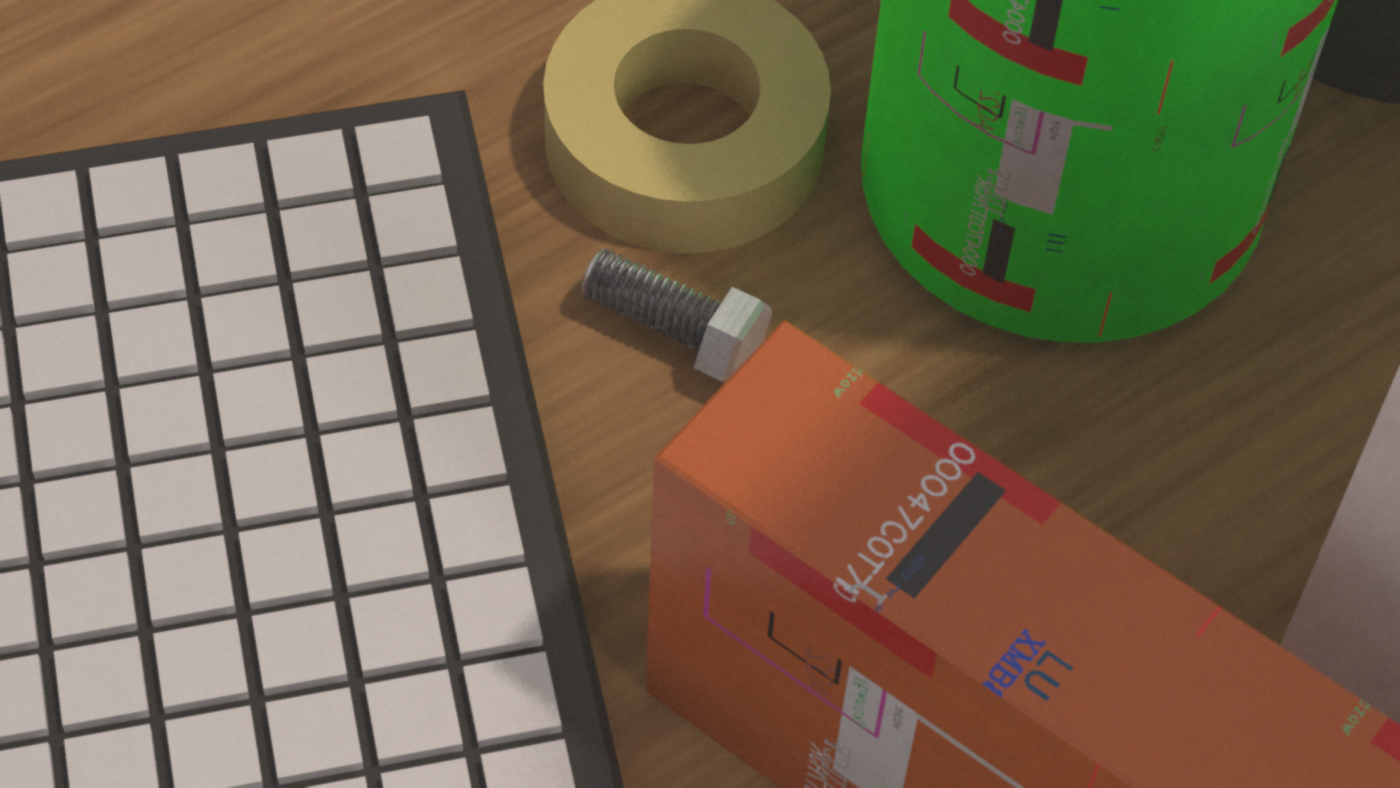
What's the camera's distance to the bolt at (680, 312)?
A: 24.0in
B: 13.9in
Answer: A
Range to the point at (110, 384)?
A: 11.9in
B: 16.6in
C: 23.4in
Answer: C
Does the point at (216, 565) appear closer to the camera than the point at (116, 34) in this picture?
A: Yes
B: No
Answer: A
